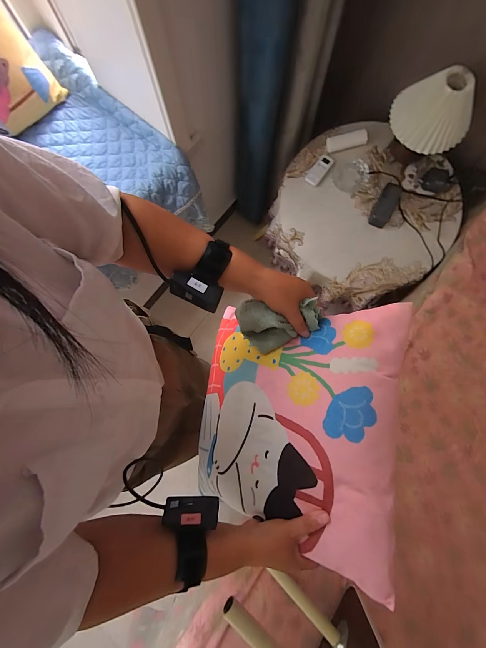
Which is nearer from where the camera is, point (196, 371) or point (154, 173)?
point (196, 371)

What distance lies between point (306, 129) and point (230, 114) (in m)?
0.304

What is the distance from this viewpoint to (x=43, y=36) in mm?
890

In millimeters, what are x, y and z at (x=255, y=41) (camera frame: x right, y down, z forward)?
(35, -773, 767)

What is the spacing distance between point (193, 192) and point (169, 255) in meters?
0.646

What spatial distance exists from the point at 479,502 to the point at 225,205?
1518mm

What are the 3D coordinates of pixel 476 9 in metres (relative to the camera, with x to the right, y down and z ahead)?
(0.641, -0.862, 0.768)

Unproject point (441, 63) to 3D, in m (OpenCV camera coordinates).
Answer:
(0.635, -0.834, 0.897)

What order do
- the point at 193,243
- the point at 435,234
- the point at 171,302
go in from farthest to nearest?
the point at 171,302 → the point at 435,234 → the point at 193,243

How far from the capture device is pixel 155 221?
1.179ft

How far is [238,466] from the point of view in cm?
43.0

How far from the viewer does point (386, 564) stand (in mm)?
341

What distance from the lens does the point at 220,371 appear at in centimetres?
49.6

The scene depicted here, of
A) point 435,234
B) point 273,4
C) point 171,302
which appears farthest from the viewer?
point 171,302

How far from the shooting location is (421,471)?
78.2 cm

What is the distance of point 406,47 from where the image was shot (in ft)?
2.971

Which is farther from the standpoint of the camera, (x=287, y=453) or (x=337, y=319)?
(x=337, y=319)

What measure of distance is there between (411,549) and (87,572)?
0.842m

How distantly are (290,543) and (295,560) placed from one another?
0.087 feet

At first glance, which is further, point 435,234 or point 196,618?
point 435,234

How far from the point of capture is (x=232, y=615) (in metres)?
0.449

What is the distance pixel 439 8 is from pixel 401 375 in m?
1.066

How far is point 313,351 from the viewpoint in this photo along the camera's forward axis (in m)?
0.412
